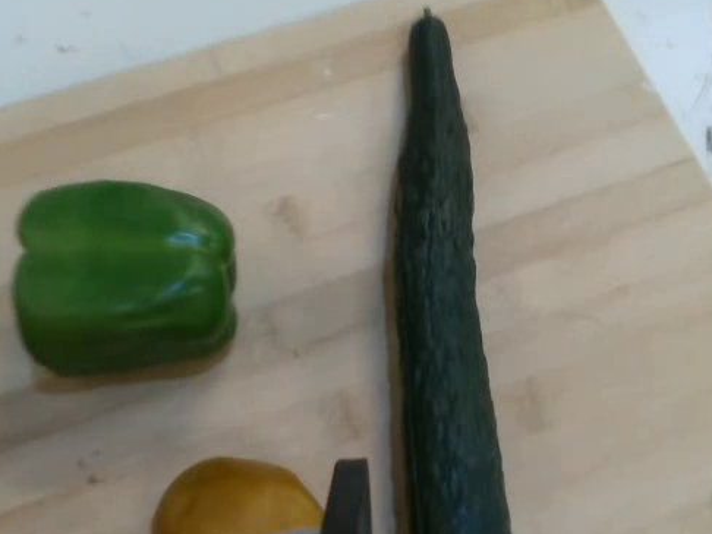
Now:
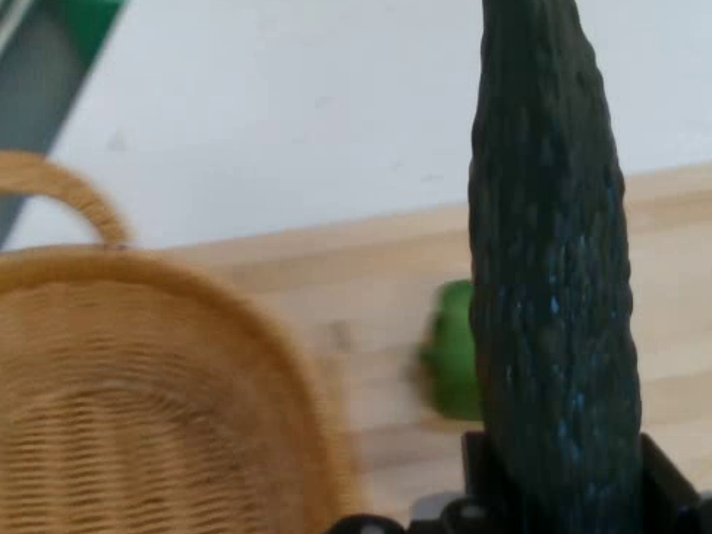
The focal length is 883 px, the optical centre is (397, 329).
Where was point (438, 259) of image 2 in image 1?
[59, 158]
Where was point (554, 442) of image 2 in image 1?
moved
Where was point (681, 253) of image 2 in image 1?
[371, 109]
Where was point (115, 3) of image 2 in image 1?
out of view
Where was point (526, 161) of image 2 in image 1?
moved
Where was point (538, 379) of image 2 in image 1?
moved
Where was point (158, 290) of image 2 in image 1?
out of view
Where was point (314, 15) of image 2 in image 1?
out of view
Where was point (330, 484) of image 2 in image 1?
out of view
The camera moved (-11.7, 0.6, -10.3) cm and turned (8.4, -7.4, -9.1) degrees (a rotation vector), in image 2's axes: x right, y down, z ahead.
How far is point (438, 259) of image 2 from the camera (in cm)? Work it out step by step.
Match in image 1: (59, 158)
Lens distortion: small
Corrected for the turn = (59, 158) rotated by (-8.4, 7.4, 9.1) degrees = (209, 254)
Parallax in x = 209 - 438 = -229 px
Pixels from centre = 209 - 397 = -188 px
Depth = (focal length · move right - pixels from centre · move ahead) / parallax = (883 · (-11.7) - (-188) · (-10.3)) / (-229) = (-10331.1 - 1936.4) / (-229) = -12267.5 / (-229) = 53.6 cm
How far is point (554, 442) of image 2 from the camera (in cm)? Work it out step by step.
Match in image 1: it moved, so can't triangulate
Estimated depth ≈ 14.7 cm
